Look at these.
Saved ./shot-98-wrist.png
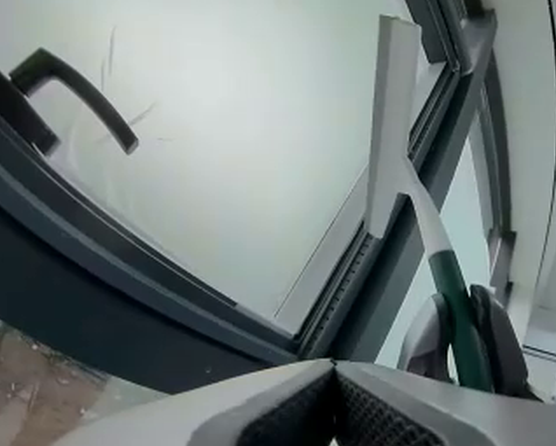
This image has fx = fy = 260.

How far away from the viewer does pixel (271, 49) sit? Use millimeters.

343 millimeters

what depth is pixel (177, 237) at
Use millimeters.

303 millimeters

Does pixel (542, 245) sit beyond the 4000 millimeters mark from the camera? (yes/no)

no

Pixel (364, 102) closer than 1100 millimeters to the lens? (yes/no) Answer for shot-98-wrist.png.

yes

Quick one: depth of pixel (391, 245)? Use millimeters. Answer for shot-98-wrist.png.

377 millimeters

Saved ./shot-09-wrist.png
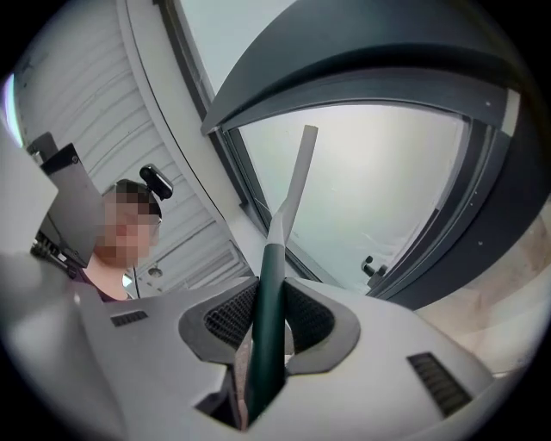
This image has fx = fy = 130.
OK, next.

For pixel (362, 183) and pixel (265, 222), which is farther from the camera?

pixel (265, 222)

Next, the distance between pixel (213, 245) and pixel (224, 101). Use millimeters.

2109 millimeters

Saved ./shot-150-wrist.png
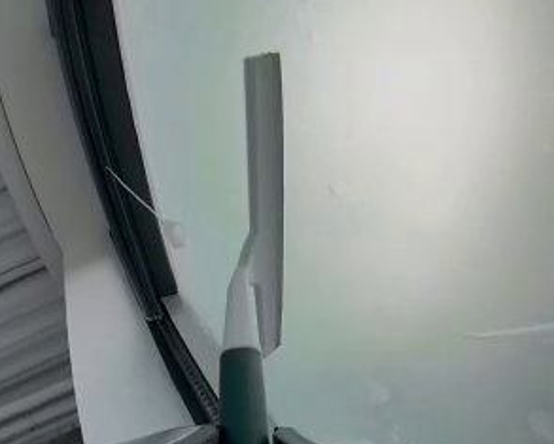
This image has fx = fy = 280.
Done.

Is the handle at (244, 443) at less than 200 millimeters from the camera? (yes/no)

yes

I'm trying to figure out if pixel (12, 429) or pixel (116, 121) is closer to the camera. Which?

pixel (116, 121)

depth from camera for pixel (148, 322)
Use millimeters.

696 millimeters

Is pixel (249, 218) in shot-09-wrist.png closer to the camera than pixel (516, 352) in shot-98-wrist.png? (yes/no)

no

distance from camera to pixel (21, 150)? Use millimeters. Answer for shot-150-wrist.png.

939 millimeters

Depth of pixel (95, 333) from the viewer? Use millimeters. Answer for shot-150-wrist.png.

699 millimeters

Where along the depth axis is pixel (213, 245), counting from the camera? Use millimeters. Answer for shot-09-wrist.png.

2036 millimeters

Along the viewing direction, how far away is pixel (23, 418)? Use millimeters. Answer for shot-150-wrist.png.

1033 millimeters

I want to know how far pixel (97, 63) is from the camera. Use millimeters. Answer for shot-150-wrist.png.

466 millimeters

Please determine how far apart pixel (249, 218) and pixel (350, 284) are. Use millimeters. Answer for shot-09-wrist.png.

1134 millimeters

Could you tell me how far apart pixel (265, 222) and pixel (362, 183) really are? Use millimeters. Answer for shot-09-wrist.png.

751 millimeters

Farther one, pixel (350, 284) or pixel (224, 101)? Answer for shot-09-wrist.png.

pixel (350, 284)

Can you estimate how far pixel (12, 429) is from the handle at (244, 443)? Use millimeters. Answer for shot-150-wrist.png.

2122 millimeters

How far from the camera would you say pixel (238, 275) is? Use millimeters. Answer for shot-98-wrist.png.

356 millimeters

